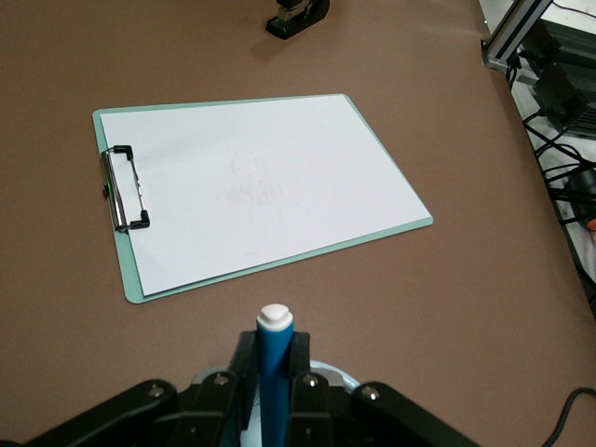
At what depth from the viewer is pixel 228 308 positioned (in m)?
0.284

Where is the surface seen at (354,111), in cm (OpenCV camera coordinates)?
(7.1, -15.0, 47.5)

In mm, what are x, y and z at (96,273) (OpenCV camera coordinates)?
(-157, 37, 275)

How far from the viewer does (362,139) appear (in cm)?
44.4

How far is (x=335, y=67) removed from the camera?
1.732 ft

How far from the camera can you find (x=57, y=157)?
0.326 meters

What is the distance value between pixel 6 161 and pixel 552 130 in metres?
0.735

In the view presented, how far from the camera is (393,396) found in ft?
0.359

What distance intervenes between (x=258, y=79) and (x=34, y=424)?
1.347ft

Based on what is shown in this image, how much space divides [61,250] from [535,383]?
410 millimetres

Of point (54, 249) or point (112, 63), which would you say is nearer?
point (54, 249)

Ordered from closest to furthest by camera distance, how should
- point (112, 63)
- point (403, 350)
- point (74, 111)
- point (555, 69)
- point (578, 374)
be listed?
point (403, 350) < point (578, 374) < point (74, 111) < point (112, 63) < point (555, 69)

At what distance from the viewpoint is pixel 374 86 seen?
0.524 meters

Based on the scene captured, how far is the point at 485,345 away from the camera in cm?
32.2

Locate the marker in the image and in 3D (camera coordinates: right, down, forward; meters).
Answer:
(277, 373), at (-0.010, 0.061, 0.148)

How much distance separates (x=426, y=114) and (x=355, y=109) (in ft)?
0.374

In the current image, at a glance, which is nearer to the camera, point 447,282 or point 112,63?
point 447,282

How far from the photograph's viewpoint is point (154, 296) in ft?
0.901
